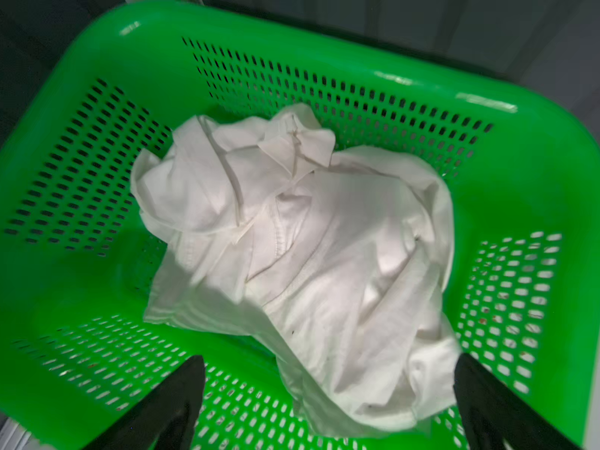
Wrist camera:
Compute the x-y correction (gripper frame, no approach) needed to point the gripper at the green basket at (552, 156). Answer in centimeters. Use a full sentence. The sideways and vertical offset from the gripper's axis to the green basket at (552, 156) is 13 cm right and 6 cm up.
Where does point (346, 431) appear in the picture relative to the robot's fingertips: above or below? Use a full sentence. Point (346, 431) appears below the robot's fingertips in the picture.
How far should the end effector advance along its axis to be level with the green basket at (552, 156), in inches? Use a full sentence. The along-axis distance from the fingertips to the green basket at (552, 156) works out to 3 in.
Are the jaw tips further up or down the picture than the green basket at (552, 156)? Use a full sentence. In the picture, the jaw tips appear further down.
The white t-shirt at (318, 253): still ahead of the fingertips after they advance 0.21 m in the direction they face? no
